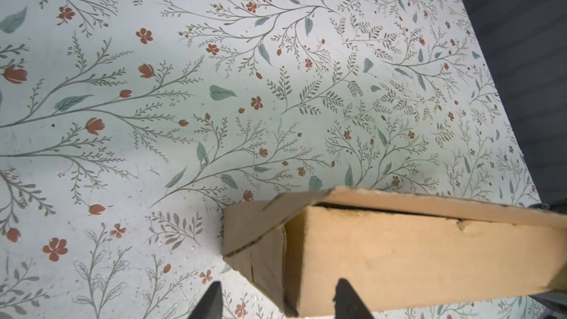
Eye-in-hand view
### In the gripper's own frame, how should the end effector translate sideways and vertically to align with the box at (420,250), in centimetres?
Right 8.3cm and down 2.2cm.

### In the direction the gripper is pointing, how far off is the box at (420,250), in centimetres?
4.1cm.

